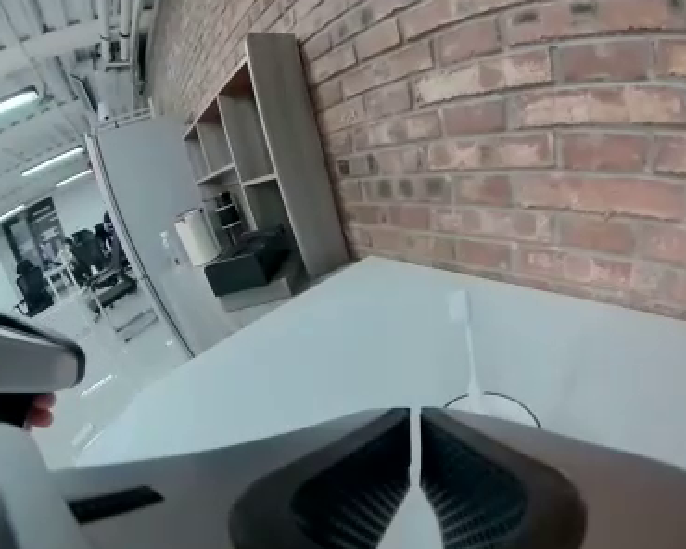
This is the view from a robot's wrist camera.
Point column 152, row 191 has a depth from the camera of 1.438 metres.
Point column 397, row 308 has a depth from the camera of 0.479 metres.
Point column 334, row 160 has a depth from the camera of 0.665 metres.
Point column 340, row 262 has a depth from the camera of 0.770 metres.
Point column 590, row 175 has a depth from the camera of 0.260 metres.
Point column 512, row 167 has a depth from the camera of 0.345 metres.
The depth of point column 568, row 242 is 0.321 metres.
